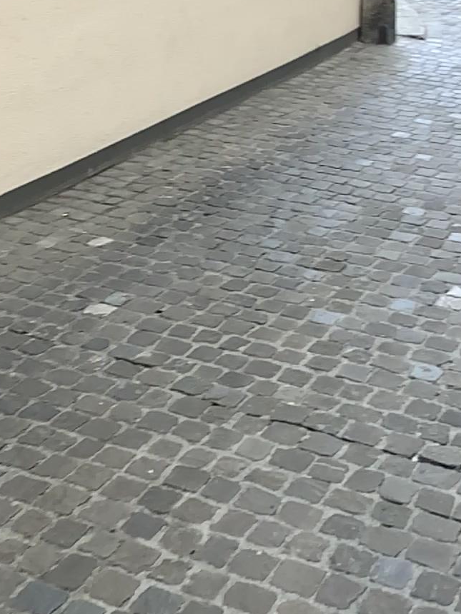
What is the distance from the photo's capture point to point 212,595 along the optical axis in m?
2.41

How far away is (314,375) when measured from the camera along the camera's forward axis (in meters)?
3.29

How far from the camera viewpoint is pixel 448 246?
13.9 ft

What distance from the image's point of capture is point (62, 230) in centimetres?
433

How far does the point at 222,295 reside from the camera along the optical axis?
3.80 m

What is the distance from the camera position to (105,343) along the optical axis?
3476 millimetres

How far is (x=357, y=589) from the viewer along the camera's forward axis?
2.43m

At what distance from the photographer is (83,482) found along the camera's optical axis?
2794 mm

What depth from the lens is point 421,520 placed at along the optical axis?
104 inches

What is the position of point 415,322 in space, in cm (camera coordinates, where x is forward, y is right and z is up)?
(364, 59, -5)
